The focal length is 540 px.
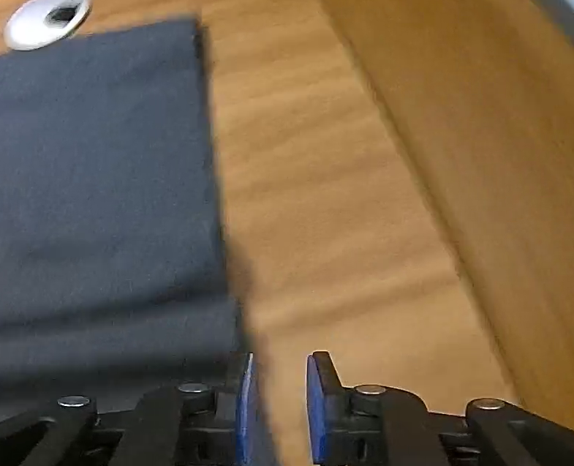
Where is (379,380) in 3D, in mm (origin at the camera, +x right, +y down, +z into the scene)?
(38, 61, 216)

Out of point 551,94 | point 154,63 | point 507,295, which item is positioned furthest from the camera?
point 154,63

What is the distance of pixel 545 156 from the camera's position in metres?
0.159

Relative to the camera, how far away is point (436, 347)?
0.729 feet

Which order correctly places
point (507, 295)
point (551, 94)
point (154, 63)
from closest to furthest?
point (551, 94)
point (507, 295)
point (154, 63)

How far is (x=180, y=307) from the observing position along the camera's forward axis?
21.9 centimetres

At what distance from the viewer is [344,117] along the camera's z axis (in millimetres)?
281

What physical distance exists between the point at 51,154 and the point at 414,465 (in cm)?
25.1

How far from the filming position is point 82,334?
0.211 metres

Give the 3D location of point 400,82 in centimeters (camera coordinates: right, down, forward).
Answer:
(5.5, -7.3, 25.1)

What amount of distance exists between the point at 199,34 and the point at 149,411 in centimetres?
27.1

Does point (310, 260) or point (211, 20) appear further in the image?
point (211, 20)

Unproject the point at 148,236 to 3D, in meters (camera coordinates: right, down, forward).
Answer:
(-0.062, 0.002, 0.237)

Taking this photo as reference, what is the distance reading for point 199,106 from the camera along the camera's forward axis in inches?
11.01

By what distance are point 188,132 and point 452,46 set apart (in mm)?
139

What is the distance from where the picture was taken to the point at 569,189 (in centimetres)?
15.1

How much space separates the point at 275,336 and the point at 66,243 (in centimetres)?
10.5

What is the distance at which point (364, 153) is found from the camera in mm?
270

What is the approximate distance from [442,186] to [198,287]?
11.7 cm

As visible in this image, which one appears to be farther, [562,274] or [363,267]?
[363,267]

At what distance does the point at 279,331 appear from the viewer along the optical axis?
22.6 centimetres

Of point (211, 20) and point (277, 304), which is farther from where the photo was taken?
point (211, 20)
